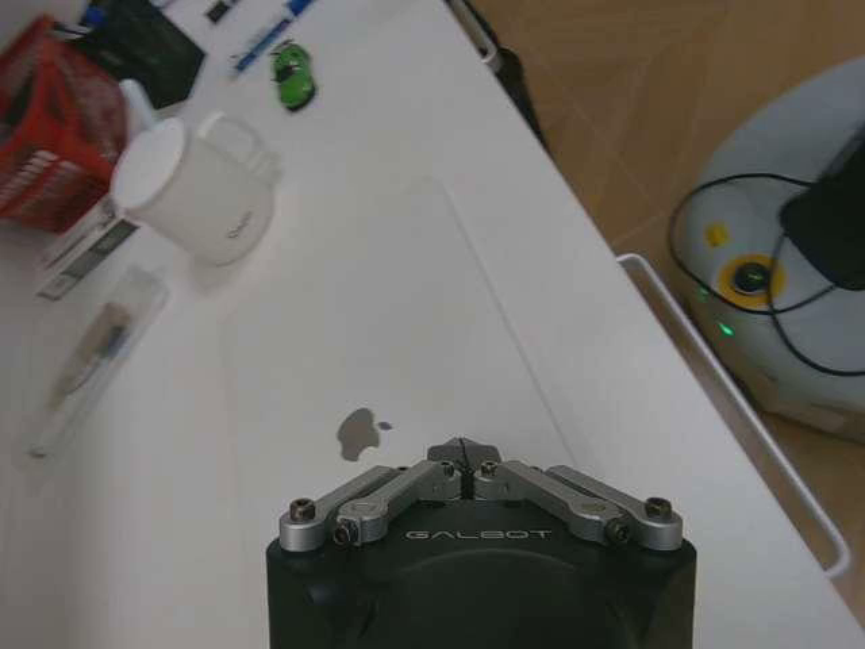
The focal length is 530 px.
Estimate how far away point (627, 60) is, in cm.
128.7
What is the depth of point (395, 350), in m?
0.335
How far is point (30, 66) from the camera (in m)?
0.671
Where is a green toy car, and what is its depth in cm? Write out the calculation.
Location: (292, 70)
Endpoints: (274, 79), (312, 72)
Apparent size = sqrt((312 - 274)^2 + (79 - 72)^2) = 39 px
Actual size ≈ 3.9 cm
Depth = focal length * actual size / apparent size = 530 * 3.9 / 39 = 53.0 cm
